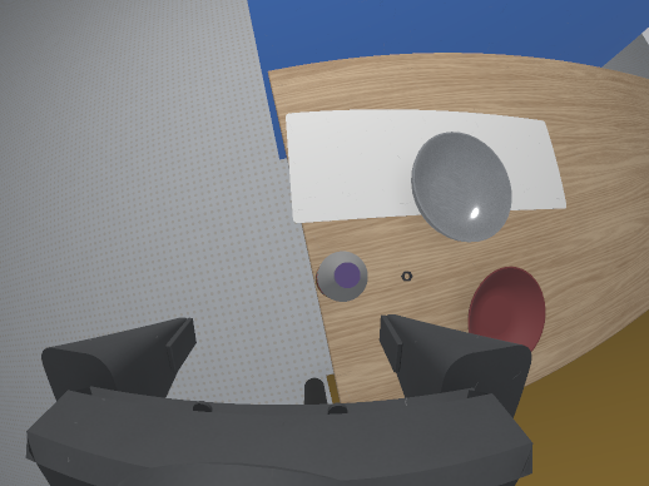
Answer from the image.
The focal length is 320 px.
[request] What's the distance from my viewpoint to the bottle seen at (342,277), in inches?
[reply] 14.5 inches, roughly.
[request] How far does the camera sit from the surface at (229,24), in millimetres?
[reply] About 1597 millimetres from the camera.
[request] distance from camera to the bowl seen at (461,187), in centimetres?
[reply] I'd say 54.9 centimetres.
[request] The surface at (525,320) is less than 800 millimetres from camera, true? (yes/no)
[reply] Yes.
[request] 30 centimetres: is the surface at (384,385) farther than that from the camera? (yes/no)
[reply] Yes.
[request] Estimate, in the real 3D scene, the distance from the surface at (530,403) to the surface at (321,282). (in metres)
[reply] It comes to 0.649 metres.
